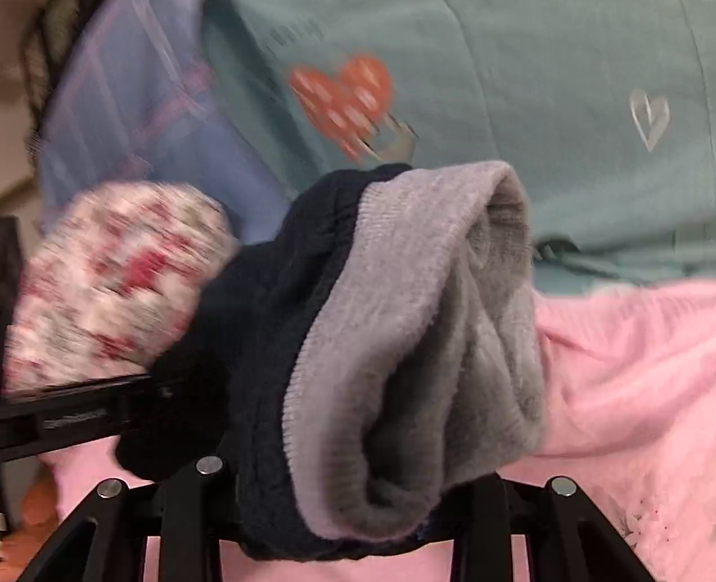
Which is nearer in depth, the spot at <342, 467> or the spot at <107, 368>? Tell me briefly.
The spot at <342, 467> is the nearer one.

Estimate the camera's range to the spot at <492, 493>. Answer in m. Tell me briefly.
Approximately 0.065 m.

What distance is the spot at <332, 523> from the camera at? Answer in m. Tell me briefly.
Close to 0.050 m.

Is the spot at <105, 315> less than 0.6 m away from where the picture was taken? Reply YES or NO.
YES

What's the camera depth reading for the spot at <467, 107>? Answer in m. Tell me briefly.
It's roughly 0.304 m from the lens.

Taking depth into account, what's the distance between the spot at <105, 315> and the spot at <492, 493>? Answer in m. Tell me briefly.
That's roughly 0.470 m.

